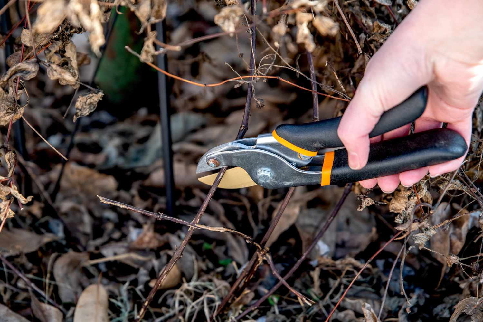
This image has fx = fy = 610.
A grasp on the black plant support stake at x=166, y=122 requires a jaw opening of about 8 millimeters.
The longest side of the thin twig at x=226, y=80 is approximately 164 millimeters.
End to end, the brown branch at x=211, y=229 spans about 186 millimeters.
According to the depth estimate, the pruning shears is 464 millimeters from the camera.
